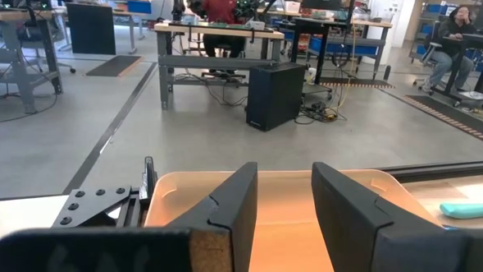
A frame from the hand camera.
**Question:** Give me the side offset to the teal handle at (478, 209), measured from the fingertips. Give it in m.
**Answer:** 0.274 m right

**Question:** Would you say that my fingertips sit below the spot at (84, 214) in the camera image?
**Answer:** no

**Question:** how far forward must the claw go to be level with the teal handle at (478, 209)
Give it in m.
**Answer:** approx. 0.191 m

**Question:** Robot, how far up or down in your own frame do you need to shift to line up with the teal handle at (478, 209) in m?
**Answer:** 0.165 m down

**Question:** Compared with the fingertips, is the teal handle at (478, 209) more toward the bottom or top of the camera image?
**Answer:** bottom

